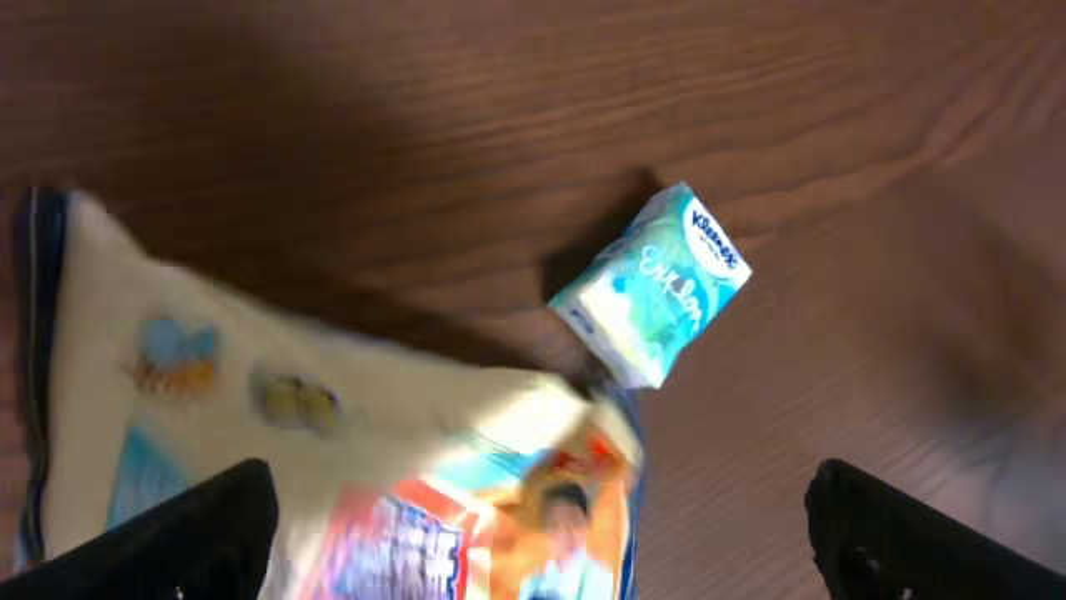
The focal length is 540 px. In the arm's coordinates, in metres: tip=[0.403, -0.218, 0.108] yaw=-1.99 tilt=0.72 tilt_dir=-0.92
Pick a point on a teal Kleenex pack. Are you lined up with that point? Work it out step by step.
Teal Kleenex pack: at (660, 282)
Going straight down, the gripper lands at: (437, 448)
Gap right in the image ≈ 0.083 m
Gap up in the image ≈ 0.058 m
Image right, in the arm's axes = (cos(yaw), sin(yaw)) = (cos(-1.99), sin(-1.99)) = (-0.407, -0.913)
Image up, in the arm's axes = (-sin(yaw), cos(yaw)) = (0.913, -0.407)
Move = gap right × image right + gap up × image up = 0.083 × (-0.407, -0.913) + 0.058 × (0.913, -0.407) = (0.019, -0.099) m
New position = tip + move = (0.403, -0.218) + (0.019, -0.099) = (0.422, -0.317) m
Distance to move = √(0.019² + (-0.099)²) = 0.101 m
Lined up (within 0.02 m)? 0.101 ≥ 0.02, so no
